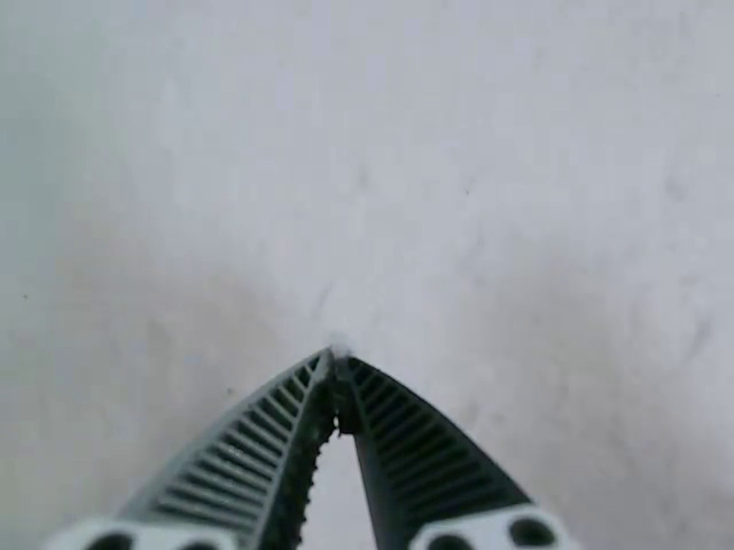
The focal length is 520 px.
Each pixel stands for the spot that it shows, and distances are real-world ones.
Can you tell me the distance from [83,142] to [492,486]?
17.2 cm

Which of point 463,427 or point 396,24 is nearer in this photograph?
point 463,427

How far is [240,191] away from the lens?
17.8cm

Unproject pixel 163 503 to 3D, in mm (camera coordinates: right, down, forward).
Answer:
(-32, 36, 83)

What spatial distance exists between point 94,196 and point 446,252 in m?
0.121

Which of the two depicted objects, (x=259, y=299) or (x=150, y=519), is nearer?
(x=150, y=519)

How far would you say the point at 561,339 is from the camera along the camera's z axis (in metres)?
0.171

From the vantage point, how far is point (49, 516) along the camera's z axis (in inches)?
6.10

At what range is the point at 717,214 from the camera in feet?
0.594

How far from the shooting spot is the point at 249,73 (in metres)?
0.188

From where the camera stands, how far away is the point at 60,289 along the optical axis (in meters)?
0.170

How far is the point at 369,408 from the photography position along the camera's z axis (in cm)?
11.1

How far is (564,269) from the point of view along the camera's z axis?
17.5 centimetres

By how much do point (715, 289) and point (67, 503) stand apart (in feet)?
0.716

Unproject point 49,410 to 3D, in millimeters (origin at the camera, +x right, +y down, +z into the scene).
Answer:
(-98, 42, 161)

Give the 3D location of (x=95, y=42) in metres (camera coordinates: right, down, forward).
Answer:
(-0.099, -0.085, 0.189)

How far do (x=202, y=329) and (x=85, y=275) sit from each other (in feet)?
0.141

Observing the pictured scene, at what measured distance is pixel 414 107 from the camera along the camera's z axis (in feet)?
0.612

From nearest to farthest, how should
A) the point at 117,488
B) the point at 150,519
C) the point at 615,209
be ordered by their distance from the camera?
the point at 150,519
the point at 117,488
the point at 615,209

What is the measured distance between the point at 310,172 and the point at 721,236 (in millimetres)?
144

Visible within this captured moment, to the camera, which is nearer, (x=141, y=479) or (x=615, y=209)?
(x=141, y=479)

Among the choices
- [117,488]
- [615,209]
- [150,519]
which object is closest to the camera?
[150,519]

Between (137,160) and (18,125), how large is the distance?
0.146 feet
